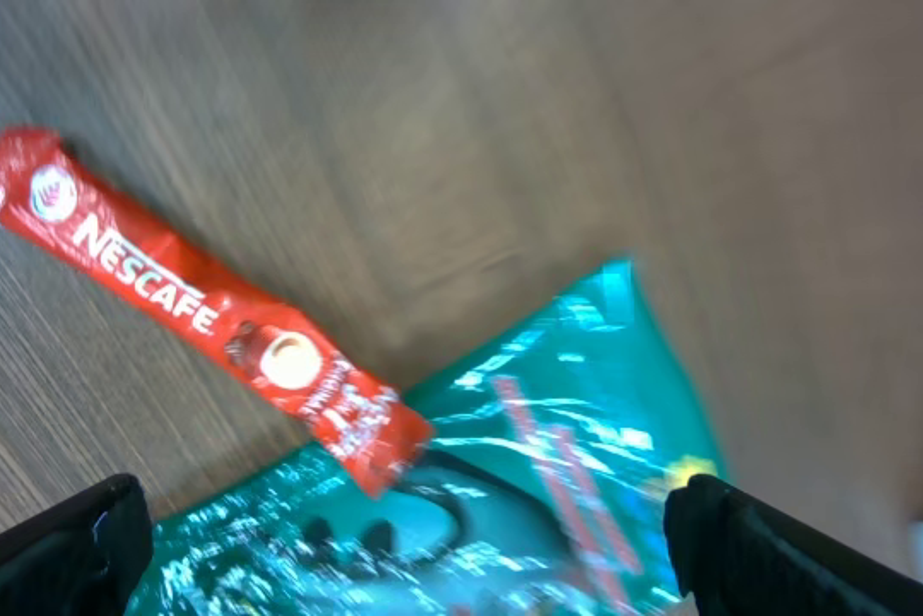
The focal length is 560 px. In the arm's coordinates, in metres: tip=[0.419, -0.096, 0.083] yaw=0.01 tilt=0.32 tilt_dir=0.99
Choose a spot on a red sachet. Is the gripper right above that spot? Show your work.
Red sachet: pixel (33, 190)
Where the gripper would land: (368, 371)
Gap right in the picture ≈ -0.094 m
Gap up in the picture ≈ 0.054 m
Picture right, in the arm's axes = (cos(yaw), sin(yaw)) = (cos(0.01), sin(0.01)) = (1.000, 0.010)
Picture up, in the arm's axes = (-sin(yaw), cos(yaw)) = (-0.010, 1.000)
Move = gap right · picture right + gap up · picture up = -0.094 · (1.000, 0.010) + 0.054 · (-0.010, 1.000) = (-0.095, 0.053) m
New position = tip + move = (0.419, -0.096) + (-0.095, 0.053) = (0.324, -0.043) m
Length of the move = √((-0.095)² + 0.053²) = 0.109 m
Lined up (within 0.02 m)? 0.109 ≥ 0.02, so no
